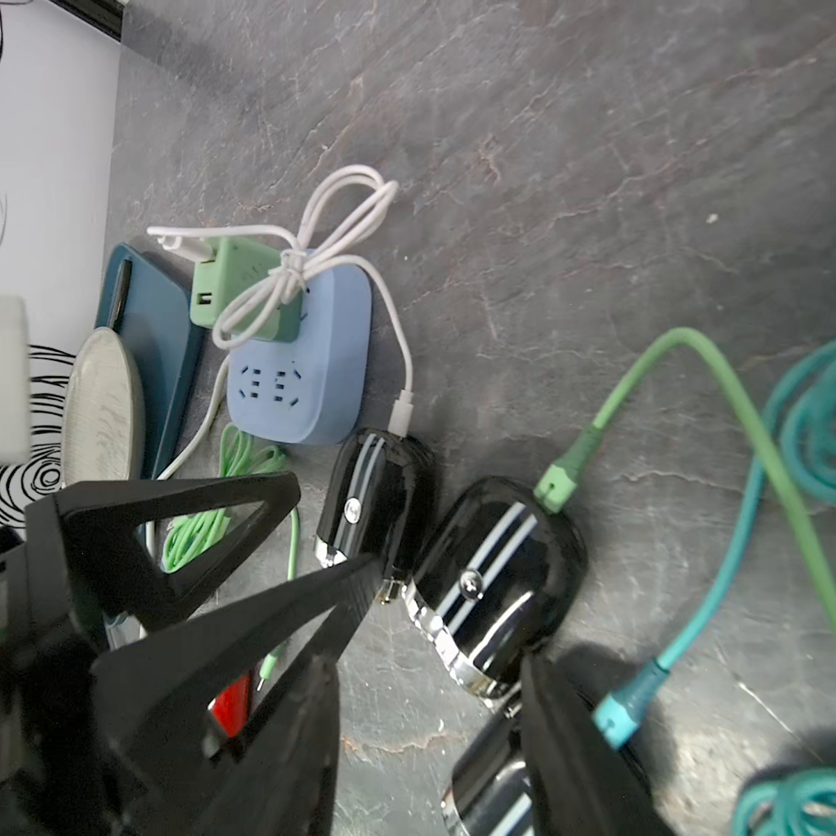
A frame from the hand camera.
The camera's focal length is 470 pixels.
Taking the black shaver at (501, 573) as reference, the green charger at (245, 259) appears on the left side in the photo.
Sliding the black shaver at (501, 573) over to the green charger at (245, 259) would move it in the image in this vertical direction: up.
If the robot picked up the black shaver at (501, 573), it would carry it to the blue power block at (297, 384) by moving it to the left in the frame.
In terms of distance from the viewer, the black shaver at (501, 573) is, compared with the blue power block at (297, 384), closer.
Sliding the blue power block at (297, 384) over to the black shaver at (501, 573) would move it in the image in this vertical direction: down.
